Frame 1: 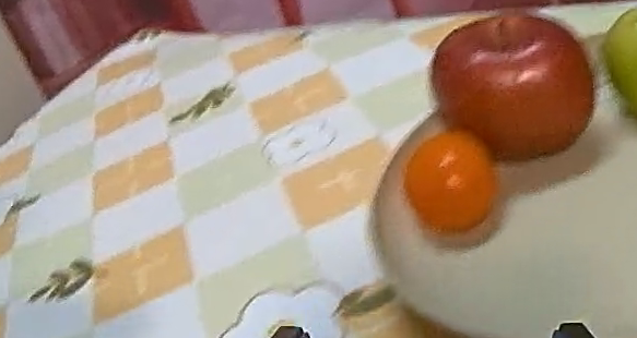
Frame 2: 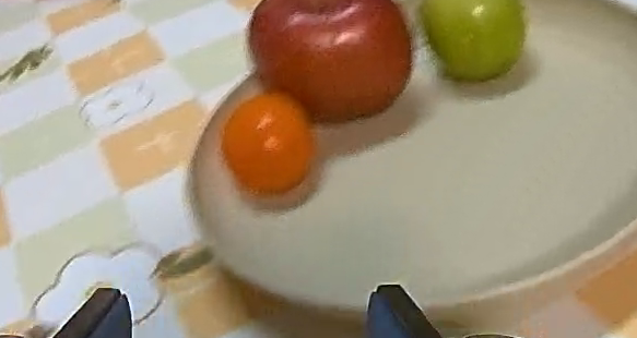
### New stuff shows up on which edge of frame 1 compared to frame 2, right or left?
left

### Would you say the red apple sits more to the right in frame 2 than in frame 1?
no

